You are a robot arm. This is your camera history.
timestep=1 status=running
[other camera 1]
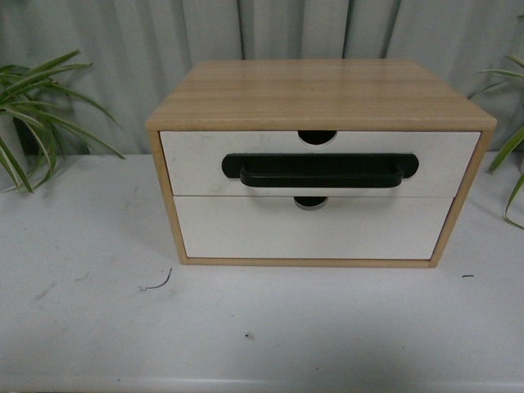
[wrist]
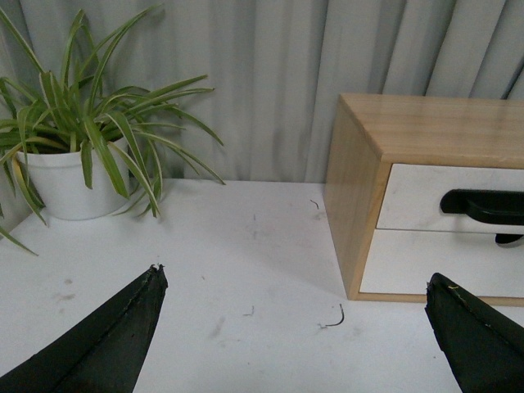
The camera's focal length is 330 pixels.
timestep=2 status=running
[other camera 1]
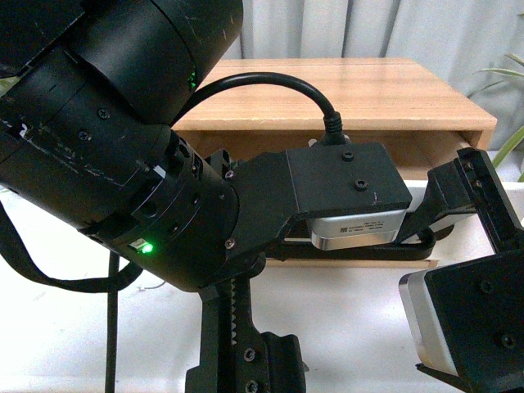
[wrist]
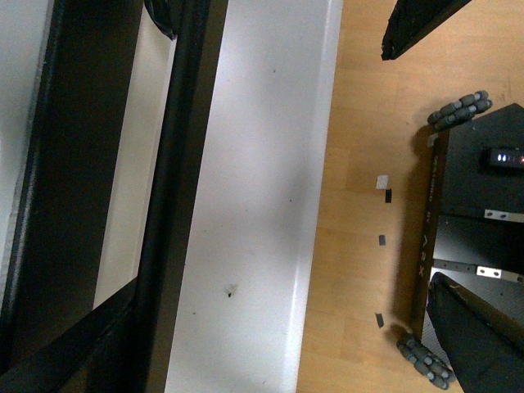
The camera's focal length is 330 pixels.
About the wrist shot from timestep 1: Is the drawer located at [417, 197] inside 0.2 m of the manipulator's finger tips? No.
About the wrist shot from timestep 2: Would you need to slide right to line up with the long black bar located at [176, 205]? No.
